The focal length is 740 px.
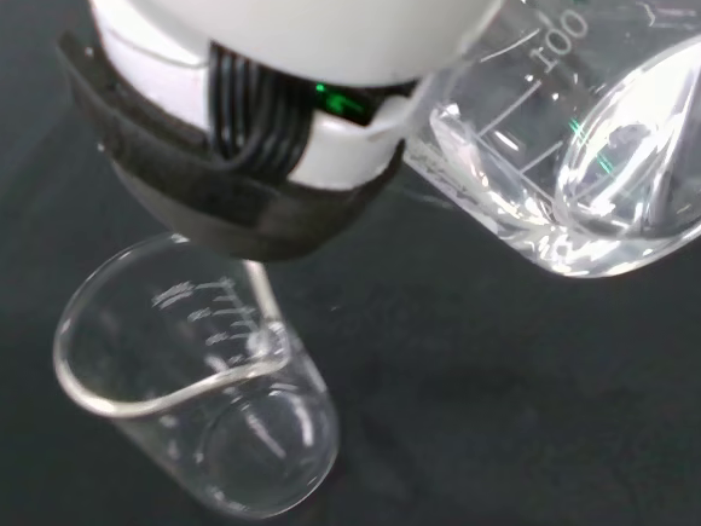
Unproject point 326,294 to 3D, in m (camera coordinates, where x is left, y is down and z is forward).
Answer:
(0.011, 0.015, 0.348)

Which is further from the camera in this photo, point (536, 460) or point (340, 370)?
point (340, 370)

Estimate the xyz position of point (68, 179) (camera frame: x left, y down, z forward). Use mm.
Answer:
(168, -50, 448)

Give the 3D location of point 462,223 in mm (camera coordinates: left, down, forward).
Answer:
(-54, -19, 358)

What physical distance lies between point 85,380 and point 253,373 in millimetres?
53

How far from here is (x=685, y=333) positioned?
0.294 metres

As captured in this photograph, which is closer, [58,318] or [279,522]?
[279,522]

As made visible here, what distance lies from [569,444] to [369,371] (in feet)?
0.284

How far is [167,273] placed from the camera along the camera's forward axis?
0.263m

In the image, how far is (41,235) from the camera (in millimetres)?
421

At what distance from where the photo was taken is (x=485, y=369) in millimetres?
304

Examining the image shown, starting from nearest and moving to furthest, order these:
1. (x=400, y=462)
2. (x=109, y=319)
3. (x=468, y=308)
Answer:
(x=109, y=319) → (x=400, y=462) → (x=468, y=308)

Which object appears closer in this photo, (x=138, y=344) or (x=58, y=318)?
(x=138, y=344)

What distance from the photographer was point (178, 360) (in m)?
0.281

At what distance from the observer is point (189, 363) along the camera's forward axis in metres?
0.285

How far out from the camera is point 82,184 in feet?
1.452

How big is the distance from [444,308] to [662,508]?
0.118 m

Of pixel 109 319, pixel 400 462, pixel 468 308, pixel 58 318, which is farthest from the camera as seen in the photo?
pixel 58 318

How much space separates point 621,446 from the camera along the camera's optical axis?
271 mm

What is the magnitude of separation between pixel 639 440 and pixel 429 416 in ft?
0.258

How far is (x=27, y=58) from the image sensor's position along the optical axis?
0.553 metres

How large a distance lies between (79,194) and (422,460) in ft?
0.876

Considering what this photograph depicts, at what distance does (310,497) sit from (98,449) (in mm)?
100
